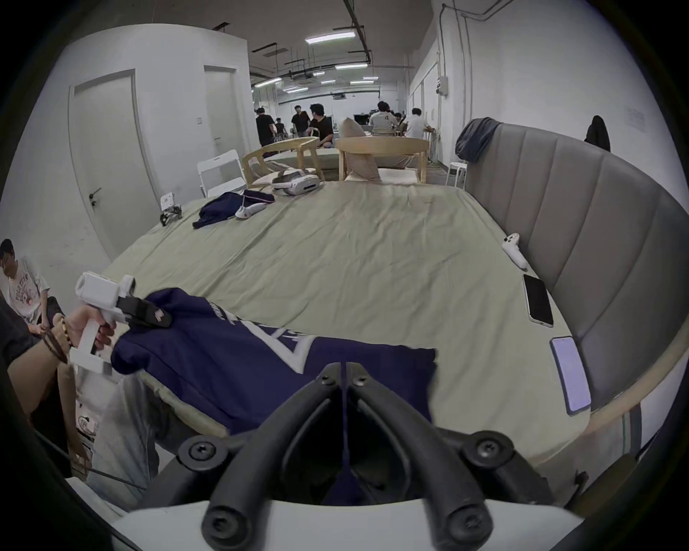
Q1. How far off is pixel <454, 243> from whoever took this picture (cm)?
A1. 51.8 centimetres.

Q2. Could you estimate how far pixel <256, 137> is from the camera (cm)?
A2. 312.1 centimetres.

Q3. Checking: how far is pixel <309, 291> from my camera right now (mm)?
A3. 414 millimetres.

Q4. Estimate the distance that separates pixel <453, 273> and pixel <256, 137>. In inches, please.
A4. 167.9 inches.

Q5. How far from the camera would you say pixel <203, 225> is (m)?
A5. 0.759 metres.

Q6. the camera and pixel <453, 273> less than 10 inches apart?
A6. No.

